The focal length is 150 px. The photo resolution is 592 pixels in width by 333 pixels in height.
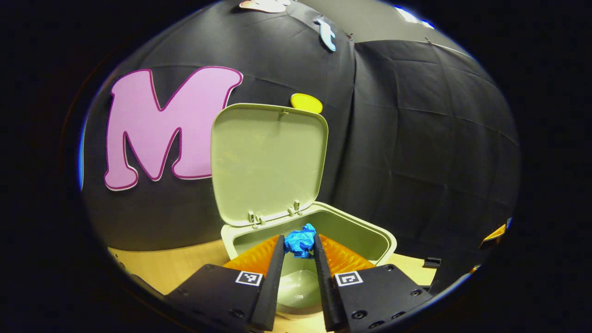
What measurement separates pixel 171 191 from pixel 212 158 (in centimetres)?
21.9

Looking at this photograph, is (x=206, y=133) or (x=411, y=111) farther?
(x=411, y=111)

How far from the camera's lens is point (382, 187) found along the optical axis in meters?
0.685

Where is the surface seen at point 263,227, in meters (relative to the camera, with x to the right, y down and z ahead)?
(-0.056, 0.104, 0.220)

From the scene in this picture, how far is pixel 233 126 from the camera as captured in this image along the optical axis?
16.5cm

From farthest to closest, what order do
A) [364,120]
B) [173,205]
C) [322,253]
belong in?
1. [364,120]
2. [173,205]
3. [322,253]

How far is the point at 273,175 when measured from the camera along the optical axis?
0.730ft

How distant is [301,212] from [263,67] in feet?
1.413

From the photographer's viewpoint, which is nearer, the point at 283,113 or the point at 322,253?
the point at 322,253

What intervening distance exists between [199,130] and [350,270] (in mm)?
354

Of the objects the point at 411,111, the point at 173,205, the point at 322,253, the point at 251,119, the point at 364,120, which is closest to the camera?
the point at 322,253

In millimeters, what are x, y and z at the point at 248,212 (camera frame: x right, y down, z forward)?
(-77, 73, 212)

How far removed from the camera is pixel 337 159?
72.4 cm

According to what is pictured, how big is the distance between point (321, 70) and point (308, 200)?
56.1 centimetres

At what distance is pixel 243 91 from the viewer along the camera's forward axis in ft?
1.011

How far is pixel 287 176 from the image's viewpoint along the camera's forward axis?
24.0cm

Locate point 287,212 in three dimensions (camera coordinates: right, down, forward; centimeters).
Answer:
(-1.9, 8.6, 25.8)

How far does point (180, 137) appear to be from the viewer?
0.233 m

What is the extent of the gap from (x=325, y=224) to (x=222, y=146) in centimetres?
24.3

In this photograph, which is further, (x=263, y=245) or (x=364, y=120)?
(x=364, y=120)

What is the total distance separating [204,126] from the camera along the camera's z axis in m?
0.264

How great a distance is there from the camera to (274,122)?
0.653ft

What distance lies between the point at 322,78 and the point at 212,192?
0.605 meters
